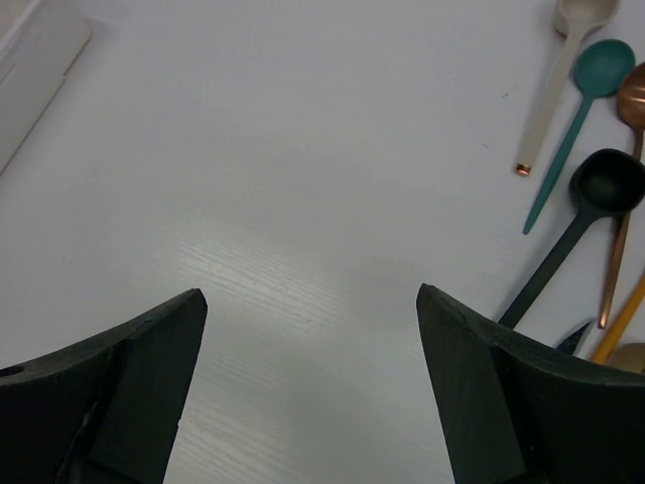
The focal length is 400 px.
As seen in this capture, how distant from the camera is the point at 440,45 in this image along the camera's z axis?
0.346 meters

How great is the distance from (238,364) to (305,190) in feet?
0.468

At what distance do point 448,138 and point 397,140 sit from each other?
4.1 cm

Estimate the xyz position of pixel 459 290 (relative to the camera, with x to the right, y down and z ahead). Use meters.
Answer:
(0.098, 0.034, 0.290)

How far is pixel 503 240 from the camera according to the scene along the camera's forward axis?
29.7 cm

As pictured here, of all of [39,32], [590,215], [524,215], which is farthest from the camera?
[39,32]

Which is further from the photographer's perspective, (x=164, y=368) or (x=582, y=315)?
(x=582, y=315)

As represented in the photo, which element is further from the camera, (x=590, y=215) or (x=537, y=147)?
(x=537, y=147)

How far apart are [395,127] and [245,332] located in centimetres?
20.2

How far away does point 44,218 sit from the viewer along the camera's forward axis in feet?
1.093

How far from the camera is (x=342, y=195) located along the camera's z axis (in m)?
0.317

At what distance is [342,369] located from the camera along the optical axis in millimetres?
282

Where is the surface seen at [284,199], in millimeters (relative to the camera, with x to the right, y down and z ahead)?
(-32, -37, 320)

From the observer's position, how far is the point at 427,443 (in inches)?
10.44

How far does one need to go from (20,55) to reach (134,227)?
170mm

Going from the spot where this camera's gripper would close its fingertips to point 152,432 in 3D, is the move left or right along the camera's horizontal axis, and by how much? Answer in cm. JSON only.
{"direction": "left", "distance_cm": 4.0}

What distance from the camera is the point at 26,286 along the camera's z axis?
31.8 cm

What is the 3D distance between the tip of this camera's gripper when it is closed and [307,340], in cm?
14.9

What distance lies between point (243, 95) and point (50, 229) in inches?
7.81

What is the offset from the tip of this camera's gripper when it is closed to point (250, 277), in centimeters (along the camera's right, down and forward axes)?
(-5.1, 0.6, 15.6)

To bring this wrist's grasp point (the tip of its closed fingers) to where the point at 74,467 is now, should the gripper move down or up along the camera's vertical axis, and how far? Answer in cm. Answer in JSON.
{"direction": "down", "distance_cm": 2.2}

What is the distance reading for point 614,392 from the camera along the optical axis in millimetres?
49

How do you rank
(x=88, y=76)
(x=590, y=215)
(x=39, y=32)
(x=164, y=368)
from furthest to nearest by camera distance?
(x=88, y=76)
(x=39, y=32)
(x=590, y=215)
(x=164, y=368)

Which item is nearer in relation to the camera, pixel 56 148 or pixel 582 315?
pixel 582 315

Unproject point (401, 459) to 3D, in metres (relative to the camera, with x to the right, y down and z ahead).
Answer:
(0.051, 0.143, 0.264)

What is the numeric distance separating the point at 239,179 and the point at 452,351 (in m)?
0.255

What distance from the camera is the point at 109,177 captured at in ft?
1.110
